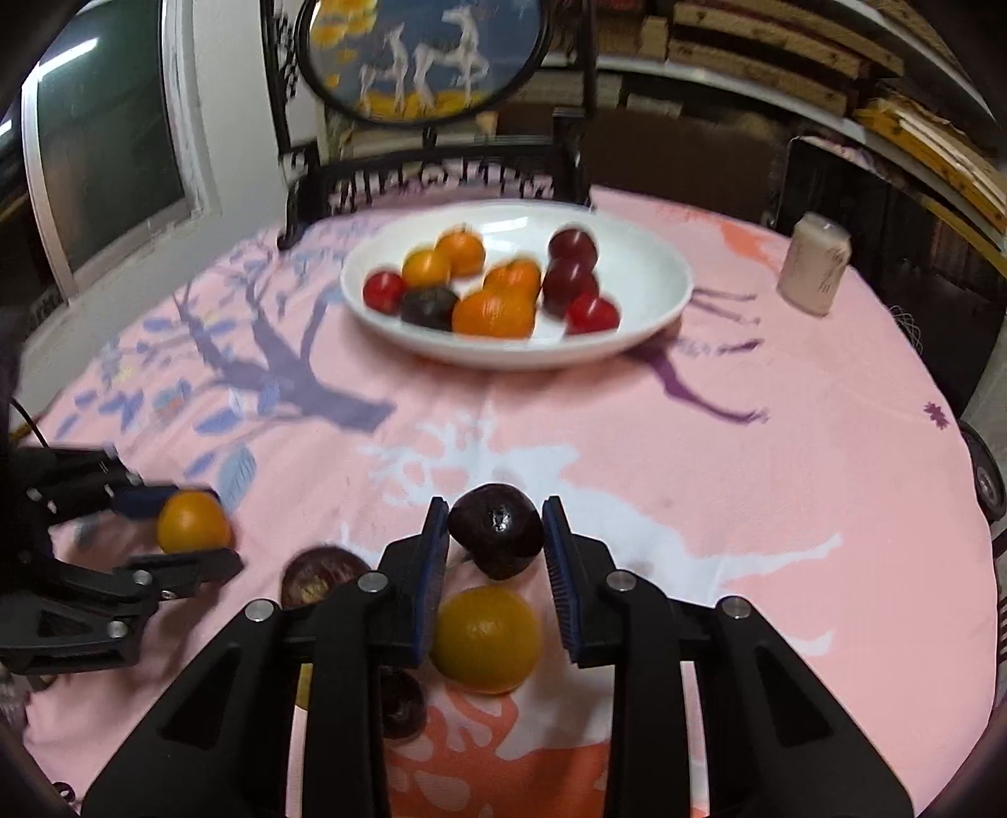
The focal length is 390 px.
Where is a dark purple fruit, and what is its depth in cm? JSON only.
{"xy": [498, 542], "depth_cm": 11.5}
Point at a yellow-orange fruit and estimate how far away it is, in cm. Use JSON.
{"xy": [486, 639], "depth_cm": 9.6}
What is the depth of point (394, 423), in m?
0.196
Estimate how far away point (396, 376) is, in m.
0.221
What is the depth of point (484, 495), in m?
0.123
